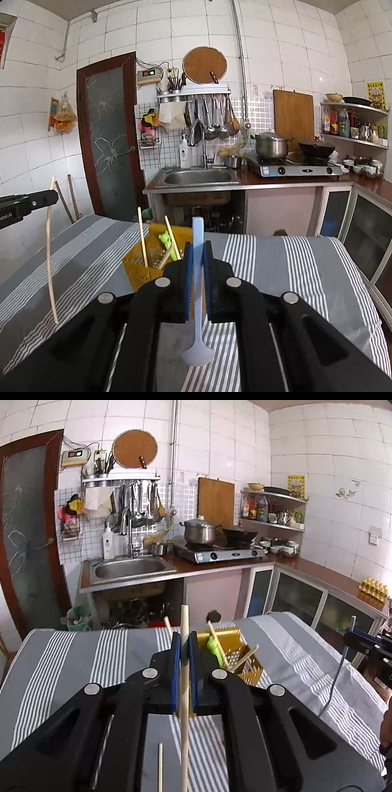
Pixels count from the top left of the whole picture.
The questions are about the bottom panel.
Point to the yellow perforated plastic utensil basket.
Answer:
[240, 659]

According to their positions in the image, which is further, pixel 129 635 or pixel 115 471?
pixel 115 471

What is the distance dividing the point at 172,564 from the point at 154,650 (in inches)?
32.61

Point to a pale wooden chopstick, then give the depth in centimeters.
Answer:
[184,690], 10.1 centimeters

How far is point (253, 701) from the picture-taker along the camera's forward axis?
0.219 feet

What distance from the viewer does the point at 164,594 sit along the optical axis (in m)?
1.466

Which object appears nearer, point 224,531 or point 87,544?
point 87,544

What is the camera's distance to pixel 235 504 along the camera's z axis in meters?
1.771

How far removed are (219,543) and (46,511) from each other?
1457 mm

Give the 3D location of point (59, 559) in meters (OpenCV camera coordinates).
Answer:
(-1.055, -0.283, 1.145)

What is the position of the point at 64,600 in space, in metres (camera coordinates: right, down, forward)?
(-1.103, 0.045, 1.289)

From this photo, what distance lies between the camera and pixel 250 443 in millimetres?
1532

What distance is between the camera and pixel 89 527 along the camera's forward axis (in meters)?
1.177

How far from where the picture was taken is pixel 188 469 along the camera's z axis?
137.0 cm

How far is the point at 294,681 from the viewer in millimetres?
406

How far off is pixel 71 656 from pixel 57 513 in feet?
3.865

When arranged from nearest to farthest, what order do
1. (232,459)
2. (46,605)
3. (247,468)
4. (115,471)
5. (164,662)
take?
(164,662) < (115,471) < (46,605) < (232,459) < (247,468)

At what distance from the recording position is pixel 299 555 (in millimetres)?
1839

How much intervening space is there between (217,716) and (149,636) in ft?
1.017
